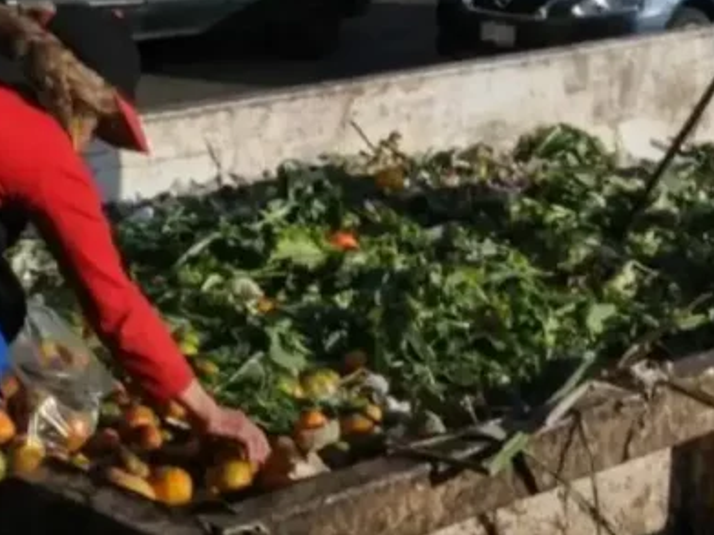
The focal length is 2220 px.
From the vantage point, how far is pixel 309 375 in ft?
19.7

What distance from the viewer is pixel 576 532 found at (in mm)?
5154

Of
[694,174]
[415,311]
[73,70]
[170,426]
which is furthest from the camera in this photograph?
[694,174]

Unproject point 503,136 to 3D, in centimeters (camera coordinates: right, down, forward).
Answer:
(63, -56, 955)

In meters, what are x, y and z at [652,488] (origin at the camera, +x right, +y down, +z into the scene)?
(0.71, 0.53, 5.35)

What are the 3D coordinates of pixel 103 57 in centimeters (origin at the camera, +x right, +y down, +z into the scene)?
(-52, -43, 451)

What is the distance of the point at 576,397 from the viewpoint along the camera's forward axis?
504 centimetres

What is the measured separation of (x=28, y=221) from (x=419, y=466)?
3.21 ft

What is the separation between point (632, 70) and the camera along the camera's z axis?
10.0 meters

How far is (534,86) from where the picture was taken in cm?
966

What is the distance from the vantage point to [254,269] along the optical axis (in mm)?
7236

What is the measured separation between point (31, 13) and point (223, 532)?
1155mm

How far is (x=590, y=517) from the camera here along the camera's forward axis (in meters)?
5.16

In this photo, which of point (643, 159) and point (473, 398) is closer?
point (473, 398)

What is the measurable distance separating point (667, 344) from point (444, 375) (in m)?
0.89

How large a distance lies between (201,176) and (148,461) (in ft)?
11.1

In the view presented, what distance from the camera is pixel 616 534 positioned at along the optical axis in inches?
207

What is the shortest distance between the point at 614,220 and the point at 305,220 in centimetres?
123

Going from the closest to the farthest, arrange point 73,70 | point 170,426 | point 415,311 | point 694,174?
1. point 73,70
2. point 170,426
3. point 415,311
4. point 694,174

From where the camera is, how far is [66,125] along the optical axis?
14.6 ft

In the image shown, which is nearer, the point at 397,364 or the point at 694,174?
the point at 397,364

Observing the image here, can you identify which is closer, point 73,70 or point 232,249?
point 73,70

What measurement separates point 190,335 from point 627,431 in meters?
1.60
